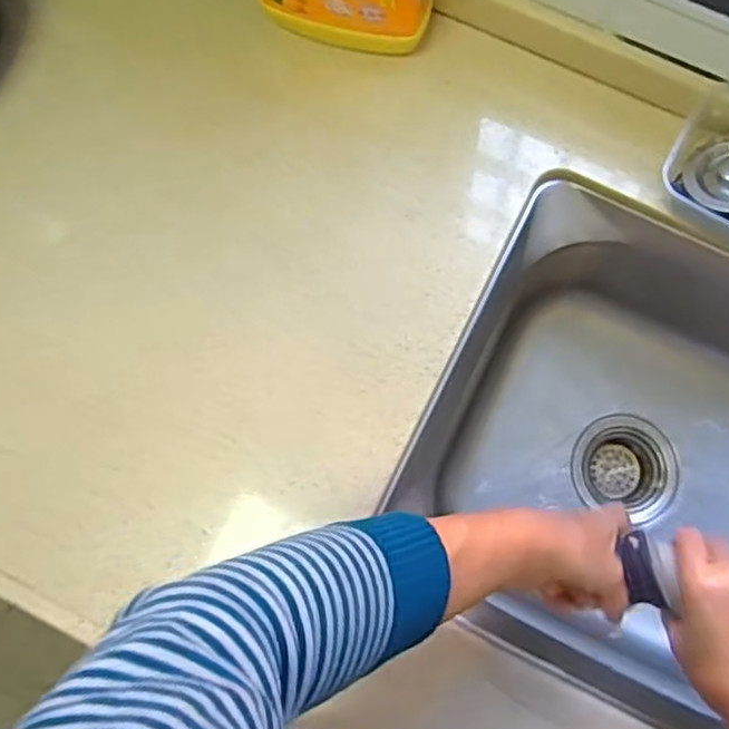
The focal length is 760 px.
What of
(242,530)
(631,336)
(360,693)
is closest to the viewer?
(360,693)

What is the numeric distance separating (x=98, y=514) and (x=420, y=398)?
0.260m

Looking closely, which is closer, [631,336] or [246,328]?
[246,328]

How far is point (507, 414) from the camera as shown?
0.792 m

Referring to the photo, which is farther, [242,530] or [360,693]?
[242,530]

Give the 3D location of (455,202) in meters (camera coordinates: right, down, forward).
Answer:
(0.081, -0.142, 0.638)

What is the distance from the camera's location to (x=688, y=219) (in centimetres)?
61.0

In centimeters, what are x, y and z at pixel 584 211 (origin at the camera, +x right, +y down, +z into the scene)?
(19.8, -13.8, 64.7)

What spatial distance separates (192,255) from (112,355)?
104 mm

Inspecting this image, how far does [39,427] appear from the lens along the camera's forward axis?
2.145 ft

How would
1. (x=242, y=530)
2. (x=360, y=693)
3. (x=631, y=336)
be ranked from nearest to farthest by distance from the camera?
(x=360, y=693), (x=242, y=530), (x=631, y=336)

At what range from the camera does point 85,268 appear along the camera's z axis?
68.3 cm

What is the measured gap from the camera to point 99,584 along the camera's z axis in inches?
23.97

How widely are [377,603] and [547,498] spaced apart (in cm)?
44.7

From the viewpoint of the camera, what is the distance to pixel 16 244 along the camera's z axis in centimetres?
69.6

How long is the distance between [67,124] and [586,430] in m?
0.600

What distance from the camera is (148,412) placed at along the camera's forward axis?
2.105 ft

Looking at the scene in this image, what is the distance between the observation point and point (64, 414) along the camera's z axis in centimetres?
65.4

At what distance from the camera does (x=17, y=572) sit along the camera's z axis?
0.615m

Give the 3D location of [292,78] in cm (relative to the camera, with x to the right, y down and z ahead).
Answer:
(-6.3, -26.3, 67.6)

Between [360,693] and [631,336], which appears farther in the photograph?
[631,336]

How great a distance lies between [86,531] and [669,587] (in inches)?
17.03

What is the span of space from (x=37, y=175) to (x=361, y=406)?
36.8 cm
